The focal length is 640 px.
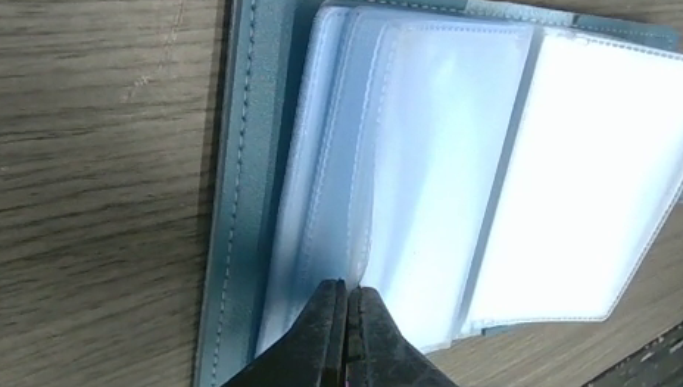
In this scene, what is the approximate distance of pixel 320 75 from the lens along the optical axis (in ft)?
0.421

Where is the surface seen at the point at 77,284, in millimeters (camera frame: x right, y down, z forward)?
(-50, 17, 119)

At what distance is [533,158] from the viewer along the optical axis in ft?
0.602

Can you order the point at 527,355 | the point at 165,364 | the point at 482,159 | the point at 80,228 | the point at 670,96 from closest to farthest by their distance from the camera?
the point at 80,228 < the point at 165,364 < the point at 482,159 < the point at 670,96 < the point at 527,355

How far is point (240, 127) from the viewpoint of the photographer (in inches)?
4.99

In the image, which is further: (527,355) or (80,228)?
(527,355)

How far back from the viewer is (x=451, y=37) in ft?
0.479

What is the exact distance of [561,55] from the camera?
173 mm

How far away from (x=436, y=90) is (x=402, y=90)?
1.1 cm

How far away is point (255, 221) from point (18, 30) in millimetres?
59

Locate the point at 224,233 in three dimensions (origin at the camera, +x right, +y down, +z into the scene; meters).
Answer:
(-0.024, 0.008, 0.134)

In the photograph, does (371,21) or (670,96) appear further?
(670,96)

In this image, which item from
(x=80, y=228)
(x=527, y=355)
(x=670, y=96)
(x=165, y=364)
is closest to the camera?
(x=80, y=228)

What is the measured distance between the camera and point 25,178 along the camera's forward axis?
4.20 inches

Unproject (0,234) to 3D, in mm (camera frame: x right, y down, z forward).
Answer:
(-57, 7, 107)

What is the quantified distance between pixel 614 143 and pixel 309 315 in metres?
0.133

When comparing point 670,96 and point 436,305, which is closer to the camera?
point 436,305

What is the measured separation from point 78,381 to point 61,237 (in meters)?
0.033

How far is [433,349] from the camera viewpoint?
195 mm

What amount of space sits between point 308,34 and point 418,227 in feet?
0.199

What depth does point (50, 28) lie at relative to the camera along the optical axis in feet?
0.330

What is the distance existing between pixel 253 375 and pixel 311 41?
2.63 inches

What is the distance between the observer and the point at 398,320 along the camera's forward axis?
175 mm
